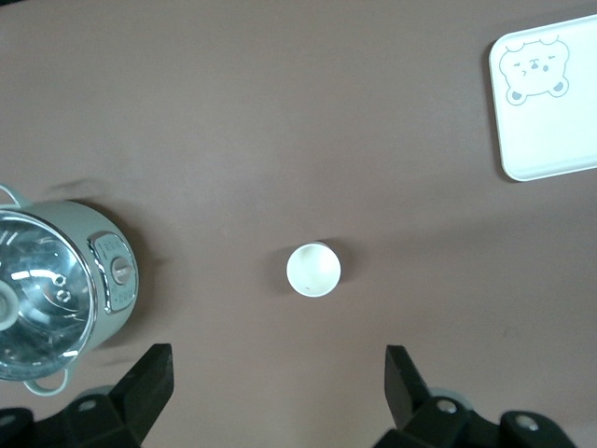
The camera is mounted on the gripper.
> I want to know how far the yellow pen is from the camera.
not in this picture
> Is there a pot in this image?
yes
